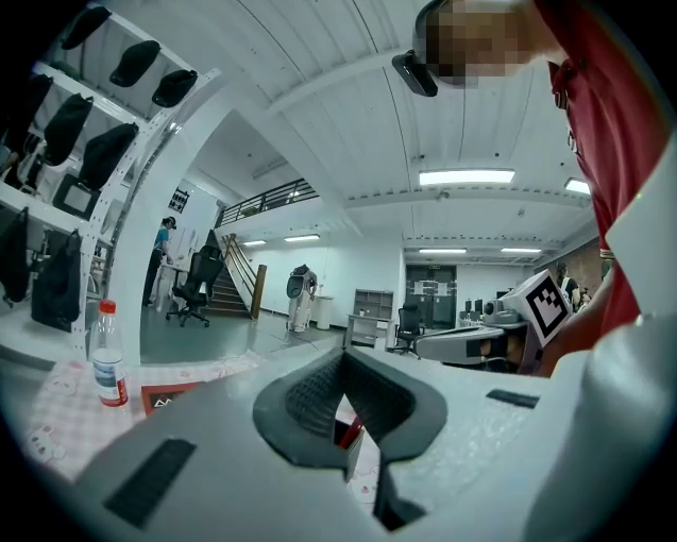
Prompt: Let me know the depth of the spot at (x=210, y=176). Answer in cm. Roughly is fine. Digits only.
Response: 500

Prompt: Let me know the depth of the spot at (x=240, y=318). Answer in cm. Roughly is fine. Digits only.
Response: 302

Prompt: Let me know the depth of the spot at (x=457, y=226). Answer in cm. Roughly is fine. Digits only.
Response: 319

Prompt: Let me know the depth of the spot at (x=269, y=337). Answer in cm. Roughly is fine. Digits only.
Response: 227

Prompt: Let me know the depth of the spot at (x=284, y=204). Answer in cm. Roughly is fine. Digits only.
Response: 394

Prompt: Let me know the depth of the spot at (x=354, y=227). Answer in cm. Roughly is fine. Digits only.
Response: 357

